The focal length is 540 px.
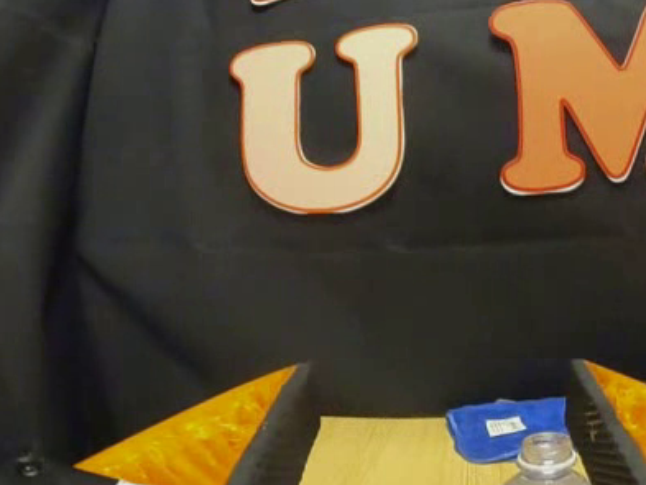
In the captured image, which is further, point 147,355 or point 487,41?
point 147,355

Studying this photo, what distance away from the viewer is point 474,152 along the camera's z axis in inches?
26.16

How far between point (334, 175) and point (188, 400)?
491 mm

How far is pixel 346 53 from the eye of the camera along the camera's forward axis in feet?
2.407

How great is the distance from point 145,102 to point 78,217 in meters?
0.256

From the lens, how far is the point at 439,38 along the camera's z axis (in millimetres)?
682

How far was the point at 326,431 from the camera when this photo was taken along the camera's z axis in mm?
727

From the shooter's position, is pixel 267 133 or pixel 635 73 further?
pixel 267 133

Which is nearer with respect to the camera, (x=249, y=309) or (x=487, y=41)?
(x=487, y=41)

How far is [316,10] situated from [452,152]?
1.167 feet

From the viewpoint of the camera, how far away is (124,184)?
840 millimetres

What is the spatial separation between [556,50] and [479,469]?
62.5 centimetres

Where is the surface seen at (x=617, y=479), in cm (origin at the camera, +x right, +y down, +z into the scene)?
(6.2, 6.7, 9.7)

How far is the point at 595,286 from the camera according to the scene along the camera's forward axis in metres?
0.629

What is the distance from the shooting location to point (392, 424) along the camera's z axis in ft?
2.400

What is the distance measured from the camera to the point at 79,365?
2.574 ft

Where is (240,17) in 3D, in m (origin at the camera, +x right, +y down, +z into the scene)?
(-0.158, -0.429, 0.827)

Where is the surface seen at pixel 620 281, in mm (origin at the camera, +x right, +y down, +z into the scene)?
(386, 75, 618)

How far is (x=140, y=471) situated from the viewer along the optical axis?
0.104m

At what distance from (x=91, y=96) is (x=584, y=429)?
96.5cm

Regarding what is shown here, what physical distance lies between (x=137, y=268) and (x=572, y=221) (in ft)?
2.187
